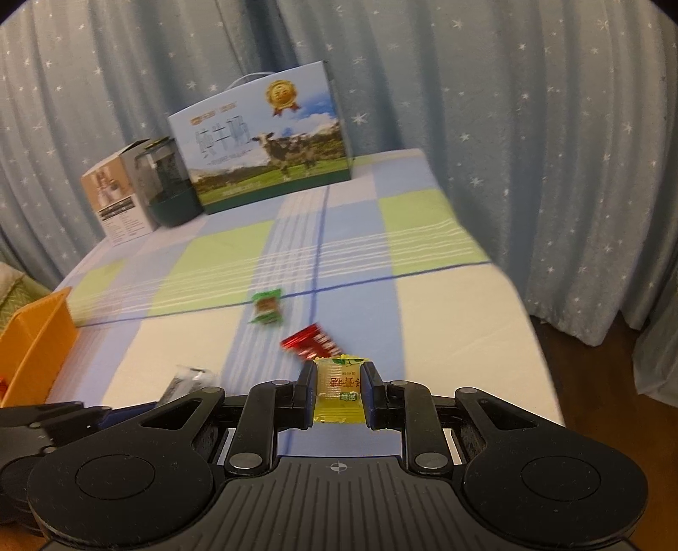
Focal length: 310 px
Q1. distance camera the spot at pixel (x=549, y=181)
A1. 68.8cm

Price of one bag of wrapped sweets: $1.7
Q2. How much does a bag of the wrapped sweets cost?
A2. A bag of the wrapped sweets costs $1.7.

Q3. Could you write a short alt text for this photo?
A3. A black robotic gripper reaches toward wrapped sweets on a checked tablecloth, with boxes and a starry curtain behind.

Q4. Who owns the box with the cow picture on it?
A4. Can't tell from the photo.

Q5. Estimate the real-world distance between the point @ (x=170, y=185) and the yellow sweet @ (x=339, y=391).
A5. 53.7cm

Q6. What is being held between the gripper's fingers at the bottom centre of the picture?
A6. It looks like a small sweet in a yellow wrapper.

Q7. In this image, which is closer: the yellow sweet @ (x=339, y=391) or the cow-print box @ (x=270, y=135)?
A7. The yellow sweet

